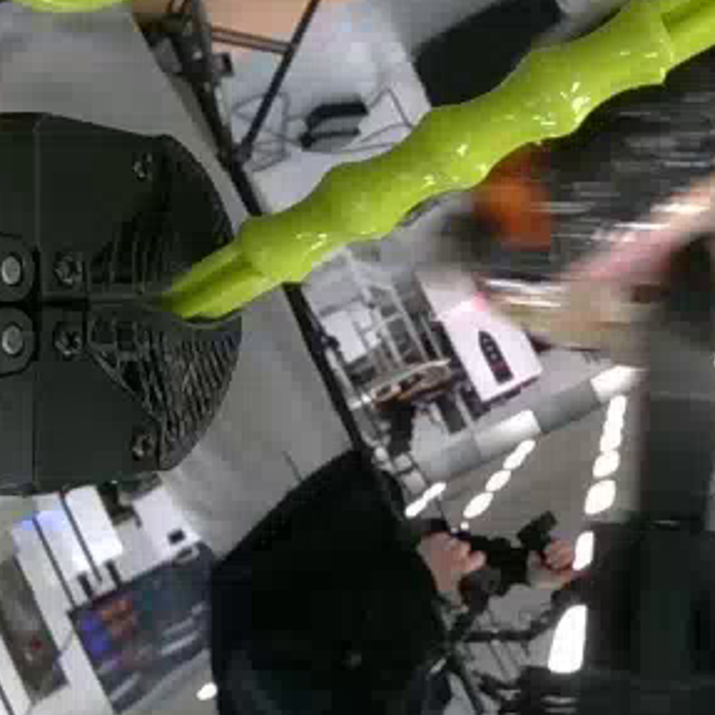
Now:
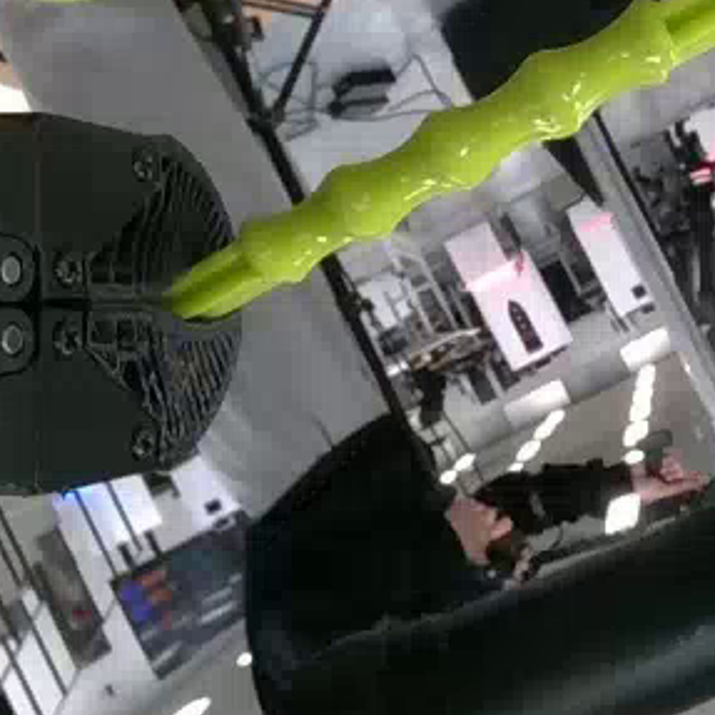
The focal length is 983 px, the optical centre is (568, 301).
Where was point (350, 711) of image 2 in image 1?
moved
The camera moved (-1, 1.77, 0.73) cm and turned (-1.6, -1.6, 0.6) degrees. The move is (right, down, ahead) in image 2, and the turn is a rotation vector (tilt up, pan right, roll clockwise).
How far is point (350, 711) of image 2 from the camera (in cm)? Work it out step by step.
Same point in image 1: it moved, so can't triangulate
Depth by eye ≈ 39.0 cm
